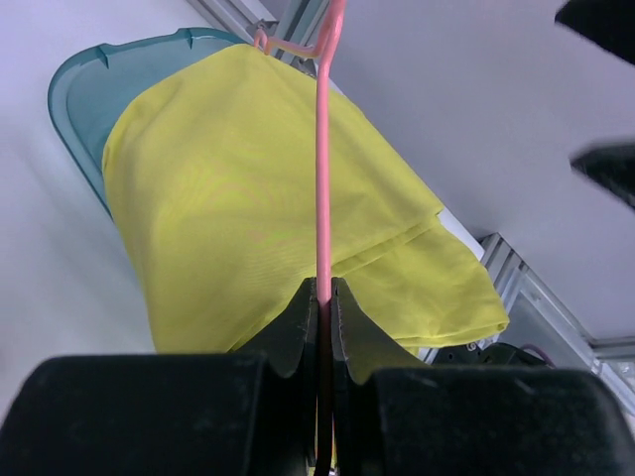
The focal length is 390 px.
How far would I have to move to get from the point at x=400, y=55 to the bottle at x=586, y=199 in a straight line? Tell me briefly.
No bottle in view, so I can't say.
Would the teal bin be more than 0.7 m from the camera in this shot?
no
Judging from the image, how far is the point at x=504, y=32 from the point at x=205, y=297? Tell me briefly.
Estimated: 0.500 m.
